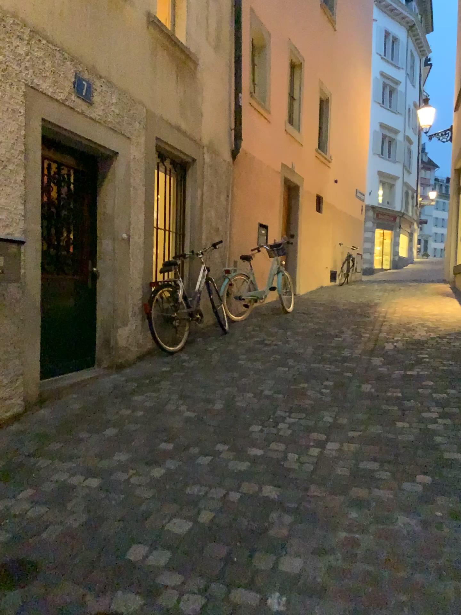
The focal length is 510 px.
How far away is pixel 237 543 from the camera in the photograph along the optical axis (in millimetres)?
2004

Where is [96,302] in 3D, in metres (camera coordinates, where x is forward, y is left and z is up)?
(4.50, 1.18, -0.02)

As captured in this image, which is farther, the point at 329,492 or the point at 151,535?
the point at 329,492

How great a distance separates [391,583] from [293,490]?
71cm

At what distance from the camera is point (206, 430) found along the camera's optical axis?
3137 mm

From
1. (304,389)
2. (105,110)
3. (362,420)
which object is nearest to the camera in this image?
(362,420)

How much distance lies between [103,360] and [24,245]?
1460 millimetres

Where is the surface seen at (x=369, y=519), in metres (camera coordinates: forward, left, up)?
(2.14, -0.59, -0.92)

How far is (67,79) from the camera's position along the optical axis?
12.2 feet

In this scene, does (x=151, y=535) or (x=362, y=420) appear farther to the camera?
(x=362, y=420)

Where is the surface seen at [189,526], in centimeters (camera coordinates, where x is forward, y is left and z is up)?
(212, 17, -94)

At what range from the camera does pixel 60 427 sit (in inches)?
125

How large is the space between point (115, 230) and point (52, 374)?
138 centimetres

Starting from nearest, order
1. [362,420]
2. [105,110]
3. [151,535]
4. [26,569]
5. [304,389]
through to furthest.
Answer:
[26,569] → [151,535] → [362,420] → [304,389] → [105,110]

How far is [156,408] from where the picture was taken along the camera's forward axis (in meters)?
3.52

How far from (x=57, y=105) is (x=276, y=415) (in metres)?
2.66

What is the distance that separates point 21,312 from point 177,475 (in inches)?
63.2

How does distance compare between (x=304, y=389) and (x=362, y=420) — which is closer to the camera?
(x=362, y=420)

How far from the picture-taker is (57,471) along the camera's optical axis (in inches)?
103

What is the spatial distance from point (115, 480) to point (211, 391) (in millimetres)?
1426

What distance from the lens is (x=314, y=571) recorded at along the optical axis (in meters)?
1.83

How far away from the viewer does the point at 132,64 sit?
4617mm

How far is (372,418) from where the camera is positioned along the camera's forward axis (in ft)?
10.7
